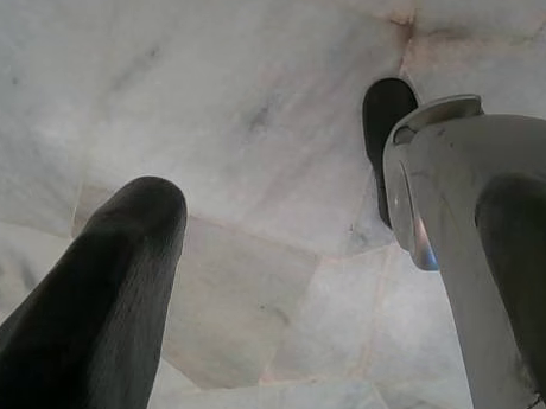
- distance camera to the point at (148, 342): 8.3 cm
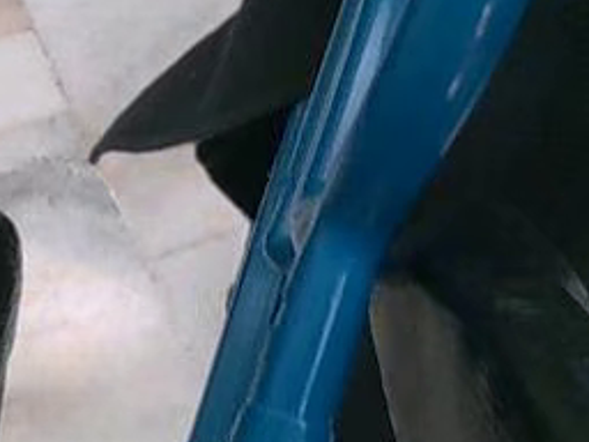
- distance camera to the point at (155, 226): 86.7 cm
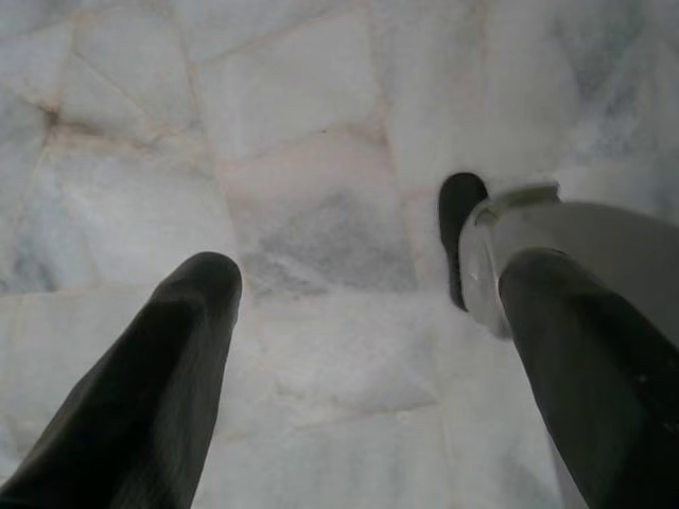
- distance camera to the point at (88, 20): 57.7 cm
